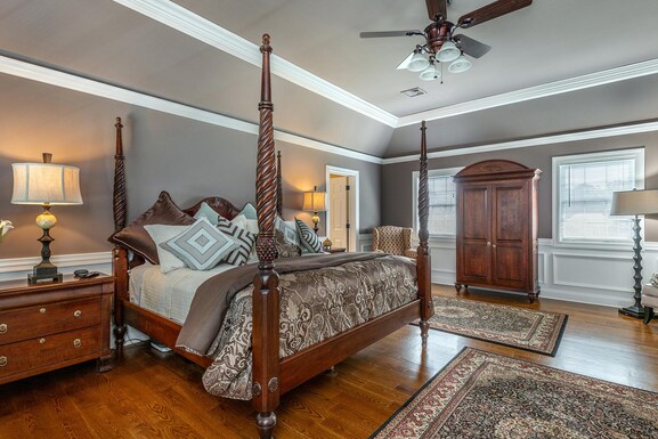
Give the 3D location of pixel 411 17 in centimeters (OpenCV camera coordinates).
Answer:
(71, -174, 290)

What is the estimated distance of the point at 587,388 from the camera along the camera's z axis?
7.79 ft

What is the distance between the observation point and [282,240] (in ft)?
11.7

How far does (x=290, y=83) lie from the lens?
13.1ft

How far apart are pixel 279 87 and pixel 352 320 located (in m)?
2.88

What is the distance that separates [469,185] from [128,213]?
14.8 ft

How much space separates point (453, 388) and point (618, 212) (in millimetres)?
3321

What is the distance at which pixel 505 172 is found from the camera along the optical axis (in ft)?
15.8

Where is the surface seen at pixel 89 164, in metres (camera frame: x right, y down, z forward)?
(-2.16, -0.49, 3.04)

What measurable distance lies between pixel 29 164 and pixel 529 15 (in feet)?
13.3

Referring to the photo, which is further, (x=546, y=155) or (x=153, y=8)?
(x=546, y=155)

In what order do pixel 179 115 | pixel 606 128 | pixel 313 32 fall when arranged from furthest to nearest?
pixel 606 128
pixel 179 115
pixel 313 32

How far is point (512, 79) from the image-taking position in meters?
4.19

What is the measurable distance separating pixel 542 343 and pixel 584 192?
9.12ft

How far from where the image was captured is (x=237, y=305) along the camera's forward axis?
1.88 meters

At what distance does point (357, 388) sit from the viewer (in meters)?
2.43

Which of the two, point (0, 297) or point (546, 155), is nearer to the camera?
point (0, 297)

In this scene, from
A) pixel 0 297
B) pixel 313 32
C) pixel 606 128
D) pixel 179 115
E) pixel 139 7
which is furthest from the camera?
pixel 606 128

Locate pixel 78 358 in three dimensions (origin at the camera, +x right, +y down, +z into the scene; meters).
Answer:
(-1.84, 1.02, 2.49)

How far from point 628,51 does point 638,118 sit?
4.05 ft

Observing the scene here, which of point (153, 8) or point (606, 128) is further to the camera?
point (606, 128)

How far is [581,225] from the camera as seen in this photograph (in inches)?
191

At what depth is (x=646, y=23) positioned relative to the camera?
2.99 meters
